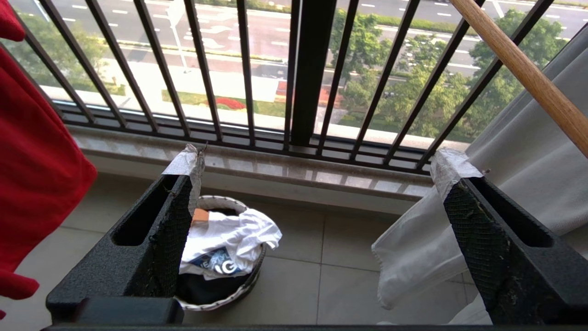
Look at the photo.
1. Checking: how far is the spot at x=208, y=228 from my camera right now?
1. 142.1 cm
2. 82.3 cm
2
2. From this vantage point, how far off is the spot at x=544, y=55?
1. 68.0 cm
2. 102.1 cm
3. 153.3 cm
1
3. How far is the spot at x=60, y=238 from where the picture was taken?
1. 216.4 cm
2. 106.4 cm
2
